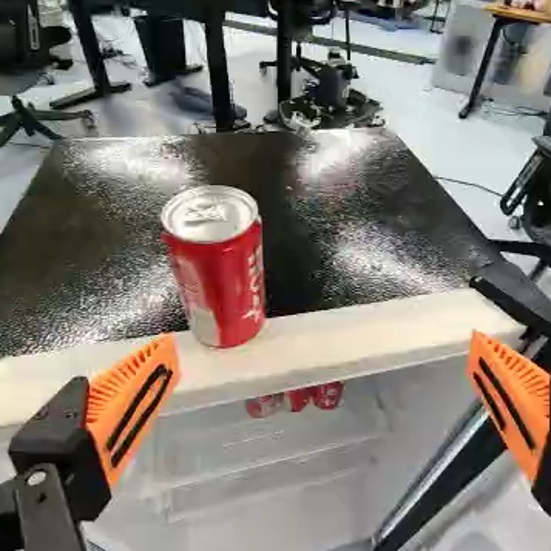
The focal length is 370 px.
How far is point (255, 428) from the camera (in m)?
0.599
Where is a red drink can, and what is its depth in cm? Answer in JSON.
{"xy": [210, 223], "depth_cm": 21.0}
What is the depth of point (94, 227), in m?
0.348
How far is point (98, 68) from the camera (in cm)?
248.6
